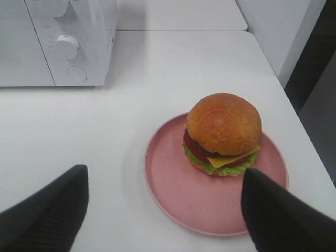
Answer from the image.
The distance from the fingertips to the round pink plate at (178, 189) is 26 centimetres.
